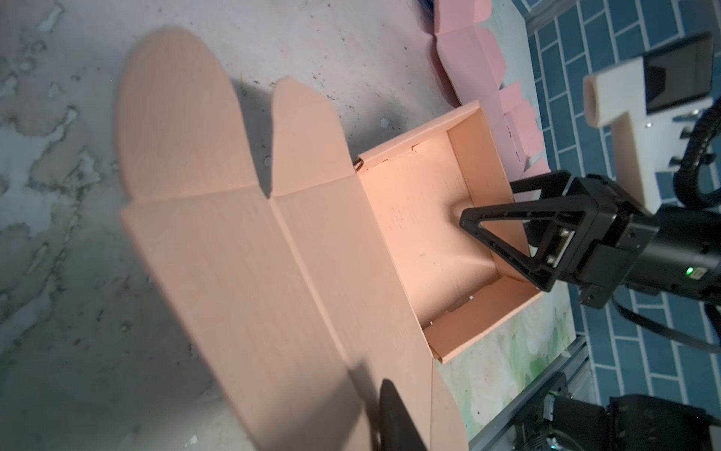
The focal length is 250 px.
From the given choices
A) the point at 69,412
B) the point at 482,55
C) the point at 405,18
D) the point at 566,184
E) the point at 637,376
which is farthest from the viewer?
the point at 637,376

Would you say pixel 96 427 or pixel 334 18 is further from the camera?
pixel 334 18

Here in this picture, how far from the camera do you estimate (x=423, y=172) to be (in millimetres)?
224

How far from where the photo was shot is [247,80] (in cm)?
16.7

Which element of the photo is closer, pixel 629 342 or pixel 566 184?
pixel 566 184

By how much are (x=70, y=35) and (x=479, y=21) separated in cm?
50.0

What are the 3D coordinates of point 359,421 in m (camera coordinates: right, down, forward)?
(0.003, 0.057, 0.088)

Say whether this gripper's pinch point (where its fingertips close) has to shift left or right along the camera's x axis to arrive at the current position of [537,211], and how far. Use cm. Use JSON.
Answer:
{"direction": "right", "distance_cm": 13.4}

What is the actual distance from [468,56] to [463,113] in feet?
0.87

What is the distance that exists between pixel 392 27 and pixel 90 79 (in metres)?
0.27

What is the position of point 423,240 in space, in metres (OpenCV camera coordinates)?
(0.066, -0.005, 0.230)

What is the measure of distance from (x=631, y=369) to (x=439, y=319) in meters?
0.63

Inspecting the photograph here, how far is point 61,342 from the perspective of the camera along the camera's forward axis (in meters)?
0.10

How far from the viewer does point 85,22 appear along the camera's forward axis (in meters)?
0.12

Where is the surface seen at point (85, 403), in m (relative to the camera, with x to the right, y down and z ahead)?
(-0.112, 0.061, 0.106)

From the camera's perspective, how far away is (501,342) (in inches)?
13.41

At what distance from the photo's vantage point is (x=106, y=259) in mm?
116

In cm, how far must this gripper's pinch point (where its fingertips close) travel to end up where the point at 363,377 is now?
0.8

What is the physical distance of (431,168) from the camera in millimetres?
225

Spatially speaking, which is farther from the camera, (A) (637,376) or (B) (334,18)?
(A) (637,376)

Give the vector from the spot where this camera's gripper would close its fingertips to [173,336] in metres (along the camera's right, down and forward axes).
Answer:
(-0.088, -0.009, 0.033)

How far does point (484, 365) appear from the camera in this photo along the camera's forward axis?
0.31 m

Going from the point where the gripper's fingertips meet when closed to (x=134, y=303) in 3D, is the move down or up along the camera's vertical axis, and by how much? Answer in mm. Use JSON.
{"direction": "up", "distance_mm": 26}

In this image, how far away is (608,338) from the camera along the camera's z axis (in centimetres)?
56.6

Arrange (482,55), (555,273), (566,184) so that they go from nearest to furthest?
1. (555,273)
2. (566,184)
3. (482,55)

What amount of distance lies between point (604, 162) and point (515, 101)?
308 mm

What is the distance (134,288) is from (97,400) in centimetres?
4.5
